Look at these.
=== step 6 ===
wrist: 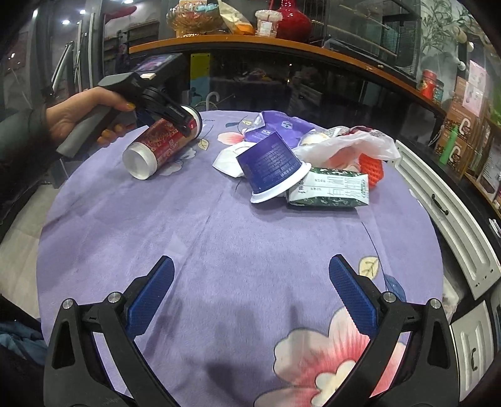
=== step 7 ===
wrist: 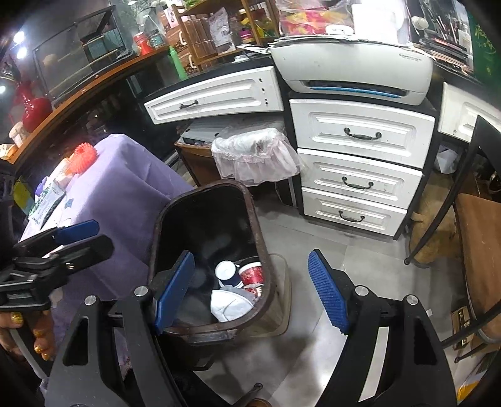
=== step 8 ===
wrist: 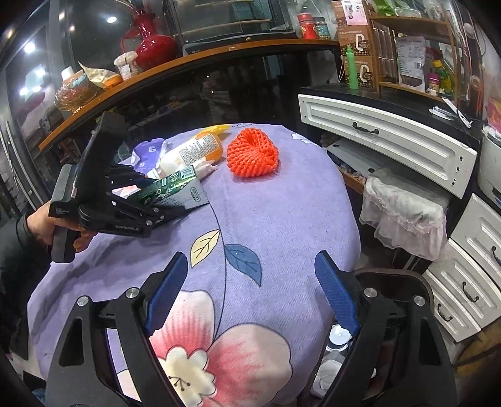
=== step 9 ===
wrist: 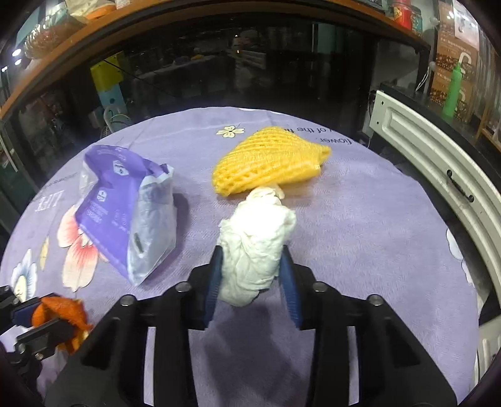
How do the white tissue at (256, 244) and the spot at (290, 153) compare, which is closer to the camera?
white tissue at (256, 244)
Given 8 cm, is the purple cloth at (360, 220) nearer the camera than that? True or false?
False
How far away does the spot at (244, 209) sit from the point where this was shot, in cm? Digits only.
12.7
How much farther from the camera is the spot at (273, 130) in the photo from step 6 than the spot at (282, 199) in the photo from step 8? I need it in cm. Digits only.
18.3
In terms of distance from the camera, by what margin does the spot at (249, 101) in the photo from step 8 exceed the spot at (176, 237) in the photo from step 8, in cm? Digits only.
126.9
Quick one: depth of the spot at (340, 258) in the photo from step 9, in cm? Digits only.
12.4
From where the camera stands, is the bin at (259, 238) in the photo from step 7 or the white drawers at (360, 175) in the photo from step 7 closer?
bin
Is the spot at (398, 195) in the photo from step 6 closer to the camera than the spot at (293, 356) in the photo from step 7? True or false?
True
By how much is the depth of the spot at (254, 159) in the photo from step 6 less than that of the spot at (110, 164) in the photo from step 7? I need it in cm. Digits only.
5.5
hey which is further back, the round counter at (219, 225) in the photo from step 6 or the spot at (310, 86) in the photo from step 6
spot at (310, 86) in the photo from step 6
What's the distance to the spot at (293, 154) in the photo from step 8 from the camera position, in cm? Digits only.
31.1
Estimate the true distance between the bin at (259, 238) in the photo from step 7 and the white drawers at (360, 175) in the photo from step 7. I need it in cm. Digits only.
44.2
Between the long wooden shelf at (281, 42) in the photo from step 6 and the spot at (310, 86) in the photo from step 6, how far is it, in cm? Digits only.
158.9
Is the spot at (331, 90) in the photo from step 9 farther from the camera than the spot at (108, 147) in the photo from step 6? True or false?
True
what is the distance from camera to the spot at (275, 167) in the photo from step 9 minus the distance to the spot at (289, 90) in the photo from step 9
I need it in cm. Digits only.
-103.1
